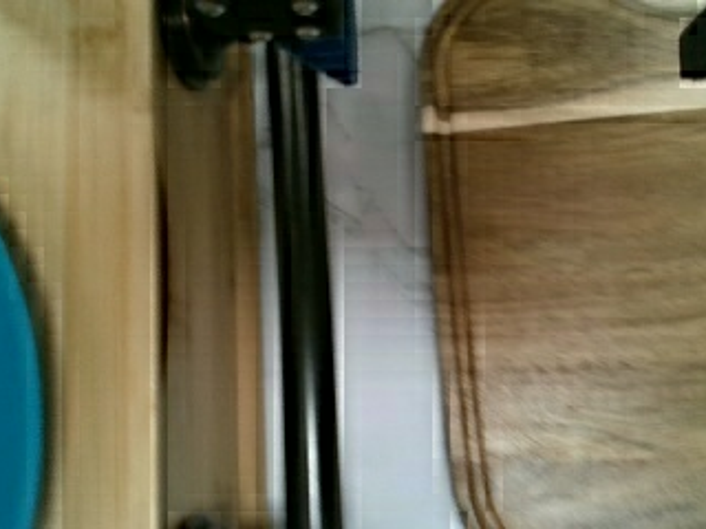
* **camera range to the spot at x=442, y=252:** 32.8 cm
* **further back: the spot at x=9, y=344 or the spot at x=170, y=322:** the spot at x=170, y=322
* **the spot at x=148, y=450 to the spot at x=268, y=285 dist:** 14.6 cm
* **the spot at x=124, y=60 observed depth:** 24.4 cm
* **measured distance the spot at x=442, y=252 to the spot at x=170, y=322:** 13.7 cm
* **real distance the spot at x=9, y=344 to the spot at x=457, y=267:** 19.4 cm
